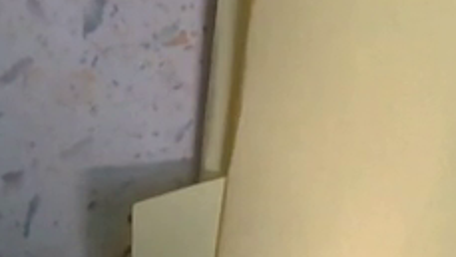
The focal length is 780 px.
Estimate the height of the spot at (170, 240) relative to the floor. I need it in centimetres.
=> 0.0 cm
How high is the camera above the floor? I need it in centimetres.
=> 6.1 cm
